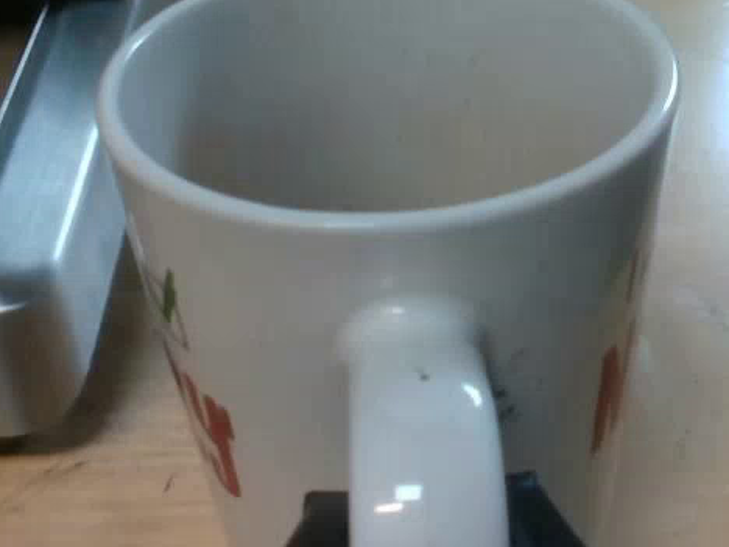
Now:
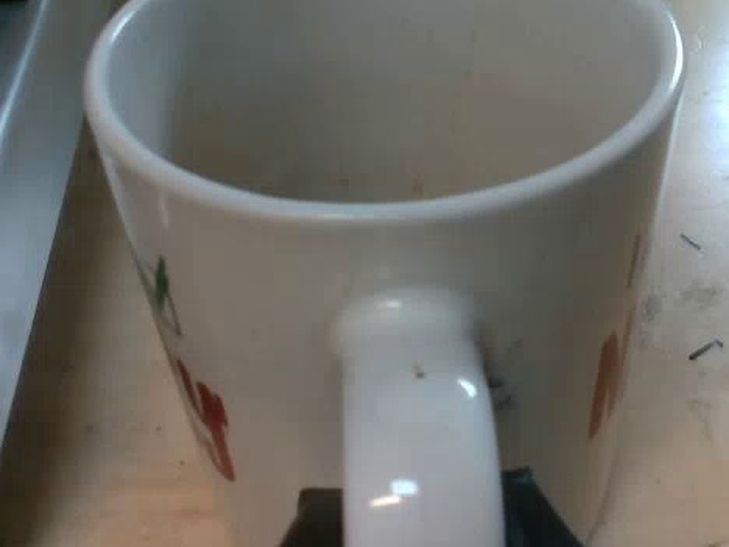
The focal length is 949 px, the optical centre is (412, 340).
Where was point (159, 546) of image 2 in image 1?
hidden
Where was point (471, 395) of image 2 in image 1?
moved
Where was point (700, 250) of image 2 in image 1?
hidden
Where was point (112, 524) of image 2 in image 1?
[172, 403]
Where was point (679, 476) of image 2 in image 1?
hidden
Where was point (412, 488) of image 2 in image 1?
moved
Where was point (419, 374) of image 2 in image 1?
moved
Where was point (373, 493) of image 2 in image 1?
moved
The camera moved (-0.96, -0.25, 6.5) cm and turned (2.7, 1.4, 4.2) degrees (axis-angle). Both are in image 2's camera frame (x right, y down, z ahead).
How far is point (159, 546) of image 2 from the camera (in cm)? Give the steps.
Match in image 1: hidden, so can't triangulate
Depth by eye: about 18.7 cm
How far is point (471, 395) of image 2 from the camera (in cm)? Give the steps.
Match in image 1: it moved, so can't triangulate
Depth by eye: about 10.4 cm
